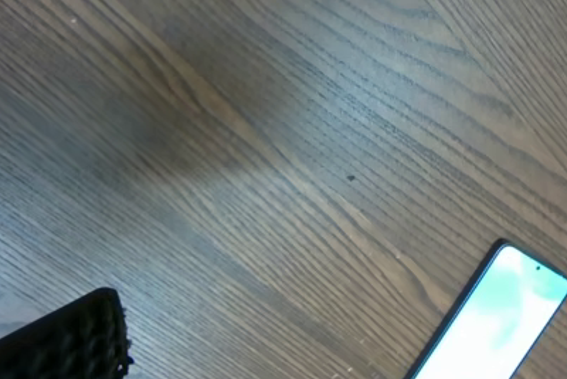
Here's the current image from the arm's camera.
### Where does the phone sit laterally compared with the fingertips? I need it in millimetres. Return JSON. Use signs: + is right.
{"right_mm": 116}

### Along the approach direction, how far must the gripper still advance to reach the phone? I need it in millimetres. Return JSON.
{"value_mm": 182}

